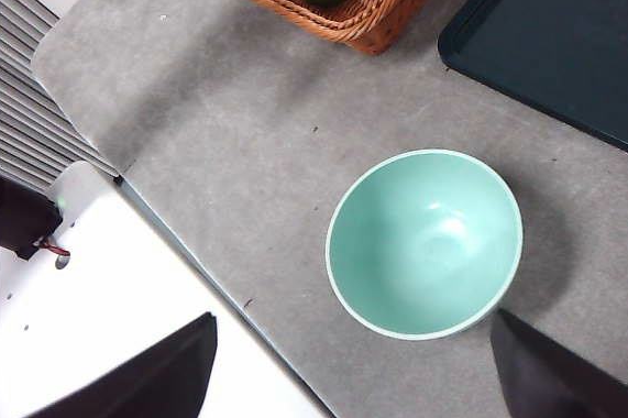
Q: Grasp planning: width of the teal bowl at column 425, row 242 in m? Digits only.
A: 0.118
Q: Checking: how far is the teal bowl at column 425, row 242 from my camera right now in m? Digits only.
A: 0.347
